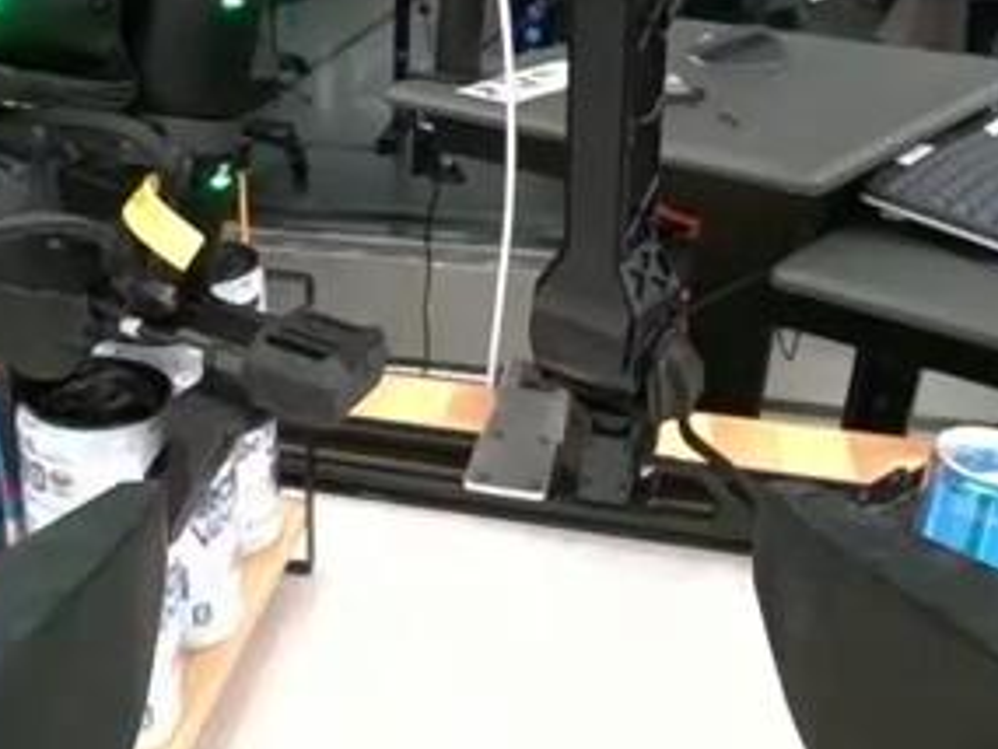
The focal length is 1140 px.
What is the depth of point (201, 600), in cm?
49.4
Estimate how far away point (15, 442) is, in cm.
45.2
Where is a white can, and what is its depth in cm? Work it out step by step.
Location: (85, 421)
Edges: (24, 464), (166, 404)
Size in the image = √((166 − 24)² + (464 − 404)²) = 154 px
True size ≈ 5.5 cm
Distance = focal length × true size / size in the image = 1140 × 5.5 / 154 = 40.7 cm
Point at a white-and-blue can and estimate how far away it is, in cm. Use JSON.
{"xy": [996, 474], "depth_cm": 48.2}
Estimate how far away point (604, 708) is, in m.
0.541
